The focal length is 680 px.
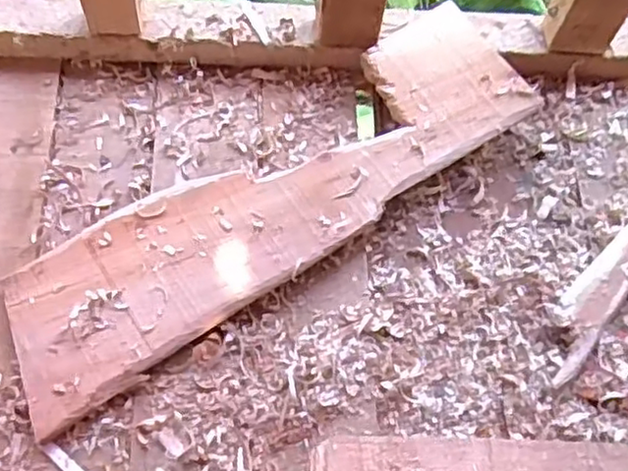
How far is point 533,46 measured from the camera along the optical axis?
0.610 meters

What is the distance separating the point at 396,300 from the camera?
53.7cm

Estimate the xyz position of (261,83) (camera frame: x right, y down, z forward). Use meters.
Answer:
(-0.047, -0.137, 0.613)

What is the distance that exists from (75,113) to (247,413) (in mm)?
299

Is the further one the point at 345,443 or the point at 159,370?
the point at 159,370

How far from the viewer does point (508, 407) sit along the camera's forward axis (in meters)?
0.509

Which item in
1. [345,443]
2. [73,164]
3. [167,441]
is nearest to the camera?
[345,443]

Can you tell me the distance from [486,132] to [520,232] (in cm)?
8.7

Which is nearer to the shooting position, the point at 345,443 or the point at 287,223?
the point at 345,443

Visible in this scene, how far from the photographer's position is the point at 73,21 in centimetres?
58.2

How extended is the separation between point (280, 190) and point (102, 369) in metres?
0.189

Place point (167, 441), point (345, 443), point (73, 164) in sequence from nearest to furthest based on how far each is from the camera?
point (345, 443), point (167, 441), point (73, 164)

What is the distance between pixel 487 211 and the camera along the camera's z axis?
0.580m

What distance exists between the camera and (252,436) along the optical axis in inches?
19.17

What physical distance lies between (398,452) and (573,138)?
39.1 centimetres

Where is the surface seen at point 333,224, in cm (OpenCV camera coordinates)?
(1.5, -0.8, 52.5)

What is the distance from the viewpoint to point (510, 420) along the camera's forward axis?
0.507m

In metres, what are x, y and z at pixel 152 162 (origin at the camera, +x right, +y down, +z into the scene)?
(-0.136, -0.062, 0.571)

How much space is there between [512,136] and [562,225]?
3.66 inches

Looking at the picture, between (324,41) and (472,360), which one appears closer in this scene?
(472,360)

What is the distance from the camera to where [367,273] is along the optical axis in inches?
21.54

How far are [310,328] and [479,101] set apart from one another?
23.6 cm

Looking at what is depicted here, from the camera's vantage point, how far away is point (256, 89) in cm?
61.0
